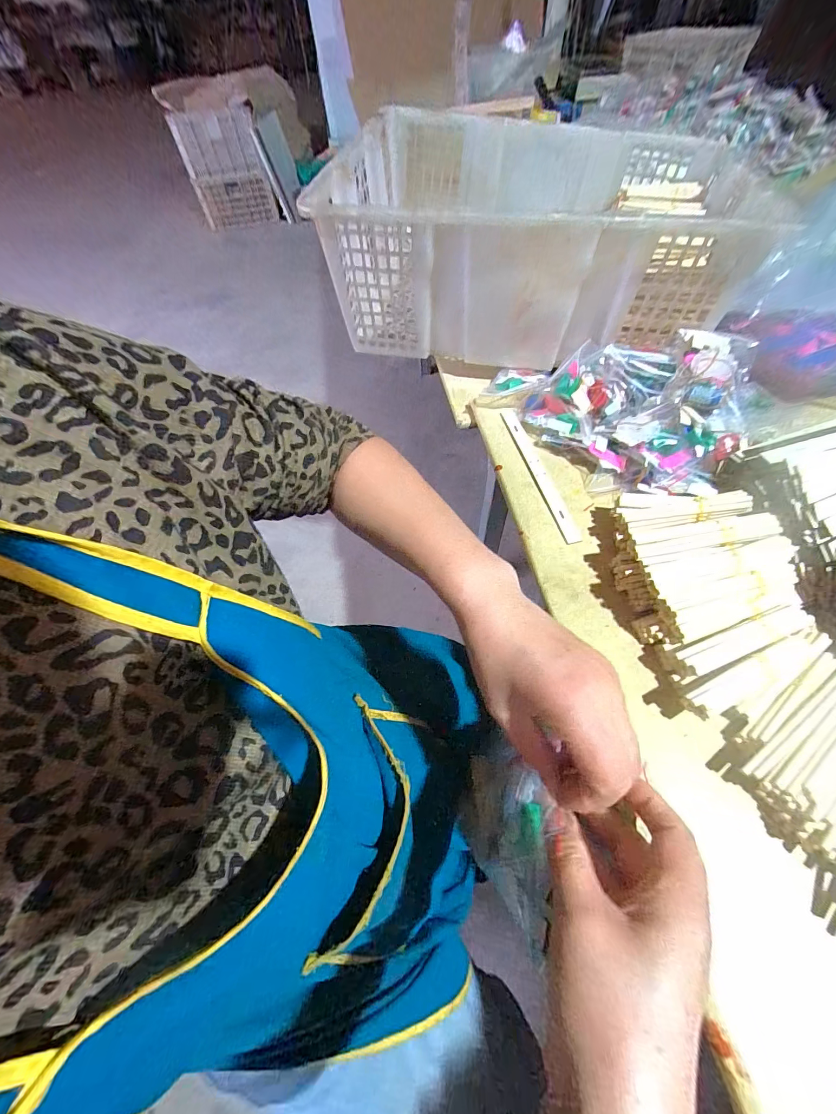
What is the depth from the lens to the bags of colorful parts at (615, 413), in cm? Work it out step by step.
Opposite edges: (479, 402), (743, 416)
Real span across the view ≈ 29.0 cm
Span in the image = √((743 − 479)² + (416 − 402)²) = 264 px
Focal length ≈ 390 px
Distance from the camera = focal length × real span ÷ span in the image = 390 × 29.0 ÷ 264 = 42.8 cm
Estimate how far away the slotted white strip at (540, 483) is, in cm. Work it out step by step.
Opposite edges: (505, 410), (576, 543)
Real span across the view ≈ 16.5 cm
Span in the image = √((576 − 505)² + (543 − 410)²) = 151 px
Distance from the camera = focal length × real span ÷ span in the image = 390 × 16.5 ÷ 151 = 42.6 cm
